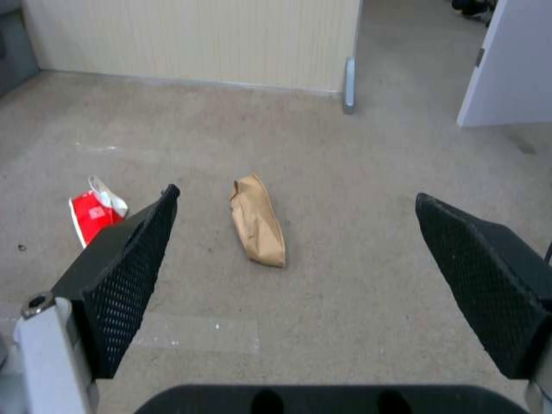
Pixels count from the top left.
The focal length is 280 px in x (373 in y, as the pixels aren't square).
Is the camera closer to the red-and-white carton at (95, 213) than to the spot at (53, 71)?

Yep.

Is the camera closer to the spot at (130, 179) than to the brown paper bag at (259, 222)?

Nope.

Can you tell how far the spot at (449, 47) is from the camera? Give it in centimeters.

166.0 centimeters.

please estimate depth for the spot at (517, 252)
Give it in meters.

0.083 meters.

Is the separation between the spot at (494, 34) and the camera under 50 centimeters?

Nope.

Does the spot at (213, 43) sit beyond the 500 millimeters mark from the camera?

Yep.

